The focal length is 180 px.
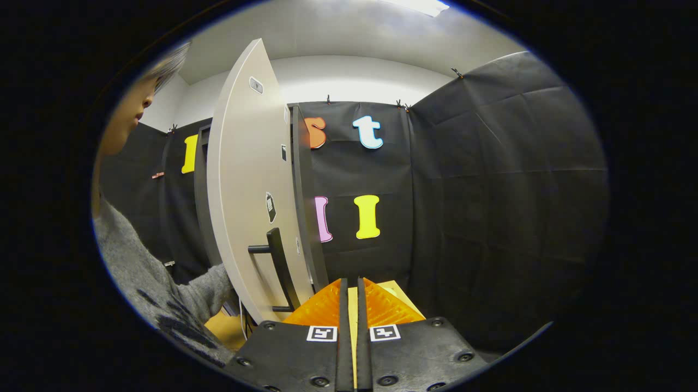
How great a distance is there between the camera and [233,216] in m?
0.122

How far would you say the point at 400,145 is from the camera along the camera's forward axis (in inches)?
42.60

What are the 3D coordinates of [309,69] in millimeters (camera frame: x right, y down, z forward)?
(-334, -1211, 1022)

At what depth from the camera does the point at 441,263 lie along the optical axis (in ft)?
2.934

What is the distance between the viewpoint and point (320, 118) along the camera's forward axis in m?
1.006

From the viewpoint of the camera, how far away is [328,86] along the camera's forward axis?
1.044 m

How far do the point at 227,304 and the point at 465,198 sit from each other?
1322 mm

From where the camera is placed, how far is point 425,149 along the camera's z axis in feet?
3.279

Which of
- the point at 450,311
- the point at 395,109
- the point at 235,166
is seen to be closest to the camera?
the point at 235,166

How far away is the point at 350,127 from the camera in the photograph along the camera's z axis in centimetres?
103.7

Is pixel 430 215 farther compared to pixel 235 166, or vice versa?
pixel 430 215

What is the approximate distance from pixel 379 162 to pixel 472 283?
0.994 meters

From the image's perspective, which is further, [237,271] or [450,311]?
[450,311]

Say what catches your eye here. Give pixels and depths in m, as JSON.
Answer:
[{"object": "door handle", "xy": [277, 261], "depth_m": 0.143}]

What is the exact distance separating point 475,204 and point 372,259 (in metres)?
0.737

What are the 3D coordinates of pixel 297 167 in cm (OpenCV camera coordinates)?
(-14.3, -10.1, 44.9)

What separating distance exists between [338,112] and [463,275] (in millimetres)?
1366

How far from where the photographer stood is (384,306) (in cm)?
8.5
